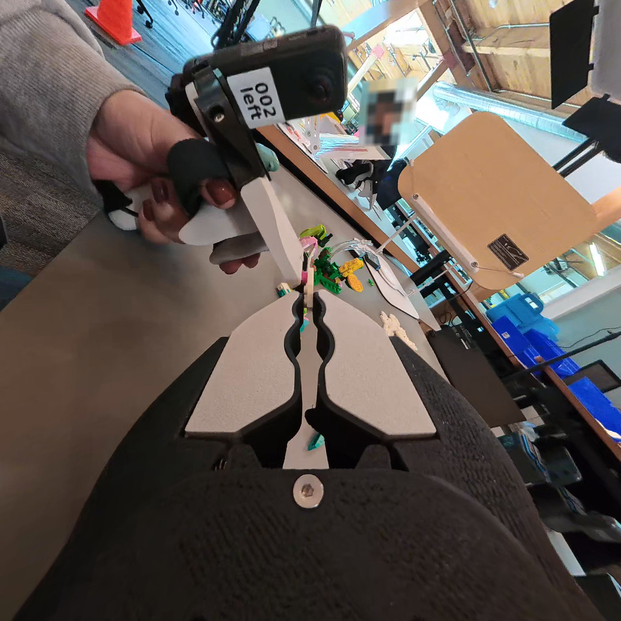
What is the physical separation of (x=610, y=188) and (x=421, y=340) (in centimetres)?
443.2

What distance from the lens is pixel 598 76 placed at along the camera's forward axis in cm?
62.4

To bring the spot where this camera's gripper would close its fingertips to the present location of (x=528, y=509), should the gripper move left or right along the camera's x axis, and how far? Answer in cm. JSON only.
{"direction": "right", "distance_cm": 4.3}

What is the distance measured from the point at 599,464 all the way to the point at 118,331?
71.32 inches

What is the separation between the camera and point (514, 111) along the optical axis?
12.691 ft

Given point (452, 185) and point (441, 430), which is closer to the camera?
point (441, 430)

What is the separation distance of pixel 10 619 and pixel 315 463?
0.473 feet

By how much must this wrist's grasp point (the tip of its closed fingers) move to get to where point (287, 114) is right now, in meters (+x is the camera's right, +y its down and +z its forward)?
(-0.017, -0.140, 0.052)

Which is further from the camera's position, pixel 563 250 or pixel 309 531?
pixel 563 250

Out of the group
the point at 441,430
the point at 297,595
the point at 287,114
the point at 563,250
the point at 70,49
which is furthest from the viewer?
the point at 563,250

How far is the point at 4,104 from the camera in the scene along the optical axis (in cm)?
15.0

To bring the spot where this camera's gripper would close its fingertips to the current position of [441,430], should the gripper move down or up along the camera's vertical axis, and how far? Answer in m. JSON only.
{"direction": "down", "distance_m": 0.038}

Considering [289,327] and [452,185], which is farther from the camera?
[452,185]

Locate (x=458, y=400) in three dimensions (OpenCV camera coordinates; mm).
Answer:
(41, 25, 72)

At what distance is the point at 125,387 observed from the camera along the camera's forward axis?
13.4 centimetres

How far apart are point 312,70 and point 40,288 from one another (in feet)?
0.67

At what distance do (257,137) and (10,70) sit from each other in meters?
0.55

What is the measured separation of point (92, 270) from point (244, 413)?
15.4cm

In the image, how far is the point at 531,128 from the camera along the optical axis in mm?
3878

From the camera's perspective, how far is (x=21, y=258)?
770mm

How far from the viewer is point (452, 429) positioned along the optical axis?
6.5cm

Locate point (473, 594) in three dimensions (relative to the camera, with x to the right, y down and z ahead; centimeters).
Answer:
(2.4, 4.2, 3.8)

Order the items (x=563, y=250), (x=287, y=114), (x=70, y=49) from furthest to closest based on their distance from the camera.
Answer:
(x=563, y=250)
(x=287, y=114)
(x=70, y=49)

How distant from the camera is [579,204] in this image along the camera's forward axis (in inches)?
19.52

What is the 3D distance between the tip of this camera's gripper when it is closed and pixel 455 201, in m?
0.56

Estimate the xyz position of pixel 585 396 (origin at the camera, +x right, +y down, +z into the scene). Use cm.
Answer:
(152.0, 47.4, 143.9)

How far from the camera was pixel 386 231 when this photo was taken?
0.84 meters
